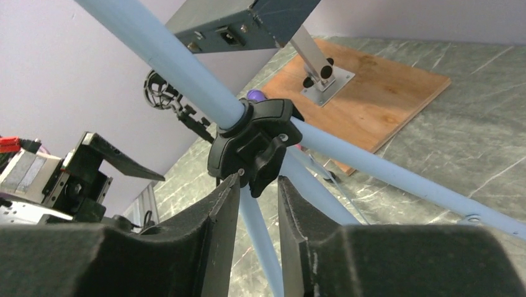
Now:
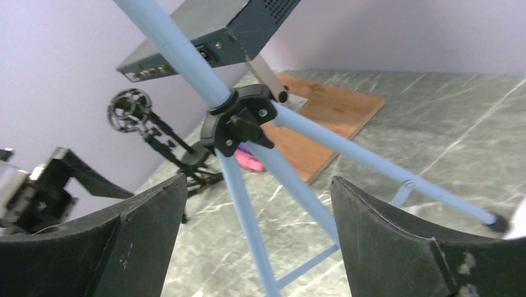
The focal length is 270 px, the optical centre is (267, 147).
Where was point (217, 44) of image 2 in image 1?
[242, 27]
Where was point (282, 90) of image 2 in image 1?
[325, 64]
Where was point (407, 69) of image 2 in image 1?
[487, 40]
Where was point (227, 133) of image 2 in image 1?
[240, 160]
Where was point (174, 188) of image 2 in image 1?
on the gripper
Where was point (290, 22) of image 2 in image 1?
out of view
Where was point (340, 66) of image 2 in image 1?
[397, 34]
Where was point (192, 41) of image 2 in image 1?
[215, 21]
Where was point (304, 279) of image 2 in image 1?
hidden
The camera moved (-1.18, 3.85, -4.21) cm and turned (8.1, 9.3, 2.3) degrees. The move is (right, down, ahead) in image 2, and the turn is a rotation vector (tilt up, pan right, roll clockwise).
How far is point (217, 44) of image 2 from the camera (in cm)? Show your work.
In image 1: (242, 27)
Lens distortion: small
With the camera's turn undone = (242, 27) rotated by (-8.1, -9.3, -2.3) degrees = (195, 69)
Disparity in y = 69 - 44 = 25 px
Pixels from centre = 69 - 147 = -78 px
Depth = (focal length * move down - pixels from centre * move ahead) / disparity = (270 * 3.85 - (-78) * (-4.21)) / 25 = (1039.5 - 328.38) / 25 = 711.12 / 25 = 28.4 cm
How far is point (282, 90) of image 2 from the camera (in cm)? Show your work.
In image 1: (325, 64)
Lens distortion: small
With the camera's turn undone = (325, 64) rotated by (-8.1, -9.3, -2.3) degrees = (277, 104)
Disparity in y = 104 - 90 = 14 px
Pixels from centre = 104 - 147 = -43 px
Depth = (focal length * move down - pixels from centre * move ahead) / disparity = (270 * 3.85 - (-43) * (-4.21)) / 14 = (1039.5 - 181.03) / 14 = 858.47 / 14 = 61.3 cm
